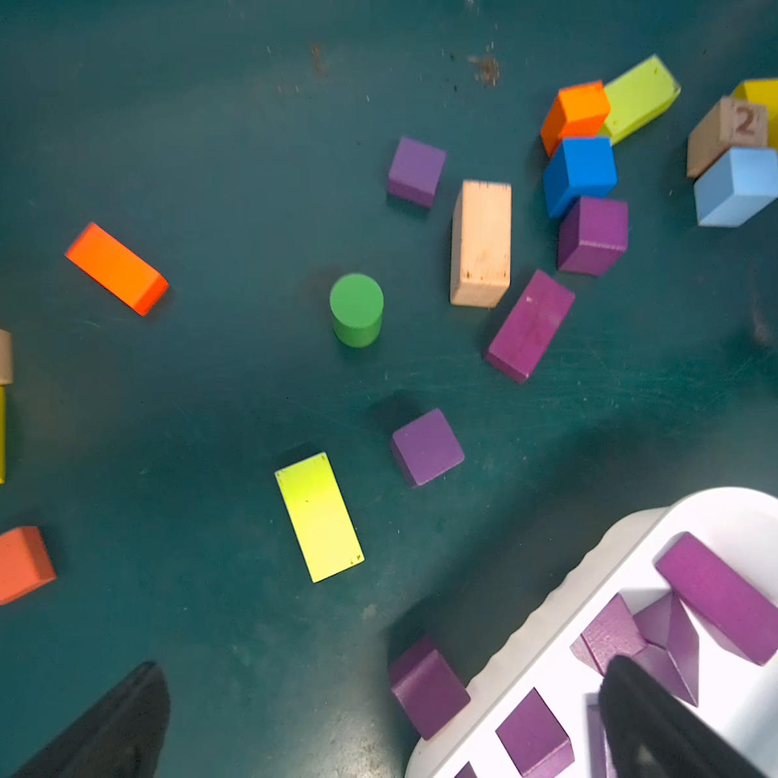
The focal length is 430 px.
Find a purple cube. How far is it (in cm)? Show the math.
Position in the image: (424, 688)
Endpoints: (401, 706), (452, 668)
Size in the image = sqrt((452 - 401)^2 + (706 - 668)^2) = 64 px
True size: about 3.0 cm
Distance = focal length * true size / size in the image = 430 * 3.0 / 64 = 20.2 cm
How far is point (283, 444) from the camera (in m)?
0.254
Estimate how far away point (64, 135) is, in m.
0.275
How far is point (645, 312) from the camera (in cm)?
27.9
